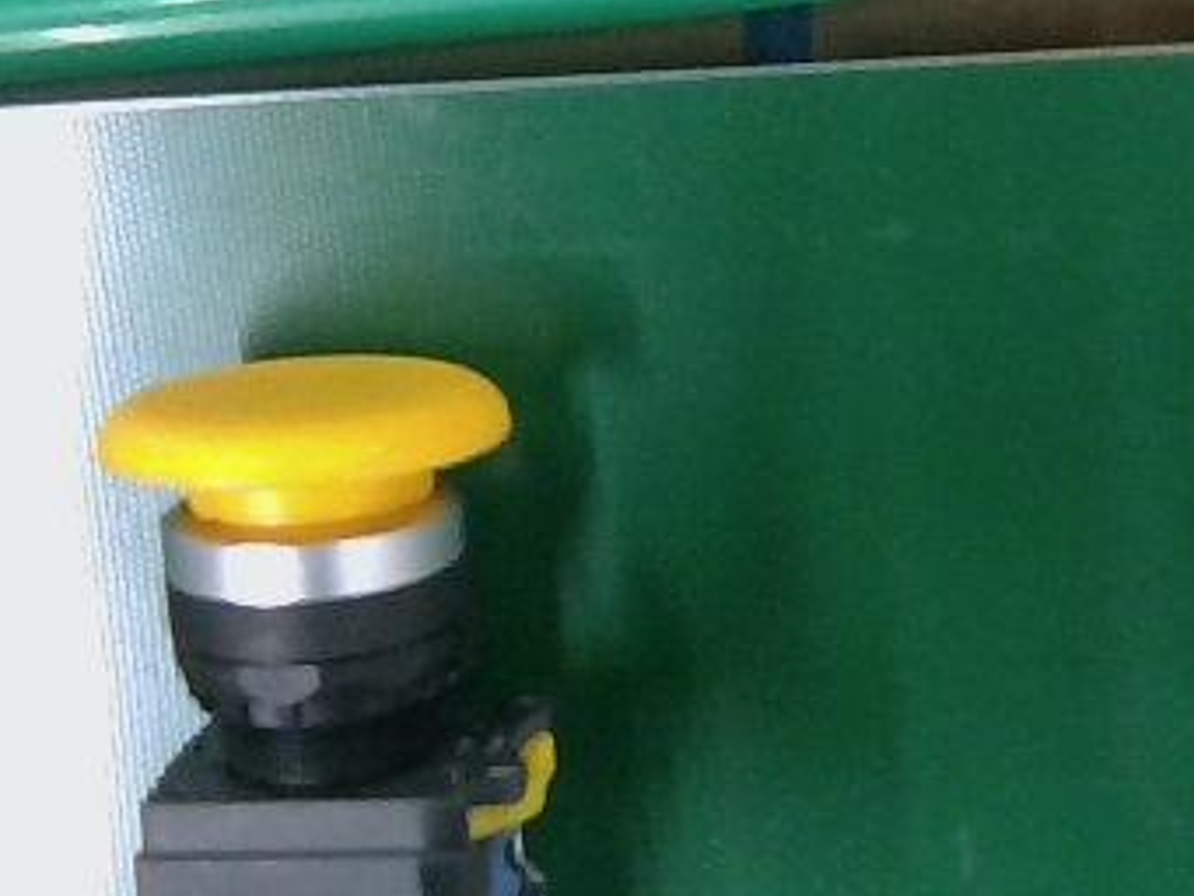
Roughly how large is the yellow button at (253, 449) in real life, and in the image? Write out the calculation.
Physical size ≈ 3.9 cm
Edges: (103, 458), (505, 436)
Apparent size = sqrt((505 - 103)^2 + (458 - 436)^2) = 403 px
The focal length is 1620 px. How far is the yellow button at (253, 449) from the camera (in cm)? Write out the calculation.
Depth = focal length * physical size / apparent size = 1620 * 3.9 / 403 = 15.7 cm
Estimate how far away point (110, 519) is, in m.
0.18
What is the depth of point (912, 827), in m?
0.18
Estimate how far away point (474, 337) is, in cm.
17.9
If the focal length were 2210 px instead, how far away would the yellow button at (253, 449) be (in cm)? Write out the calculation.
Depth = focal length * physical size / apparent size = 2210 * 3.9 / 403 = 21.4 cm
